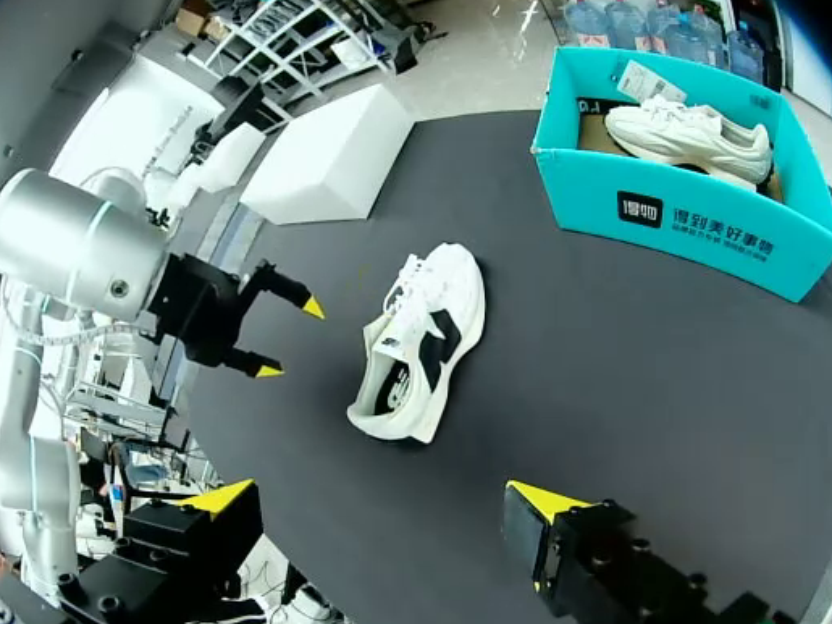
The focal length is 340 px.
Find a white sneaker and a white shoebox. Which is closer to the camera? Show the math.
White sneaker: at (428, 325), depth ≈ 41.0 cm
White shoebox: at (323, 172), depth ≈ 55.2 cm
Comparison: 41.0 < 55.2
Answer: white sneaker
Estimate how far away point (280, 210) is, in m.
0.768
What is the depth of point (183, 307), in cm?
27.6
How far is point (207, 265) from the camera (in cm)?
30.3
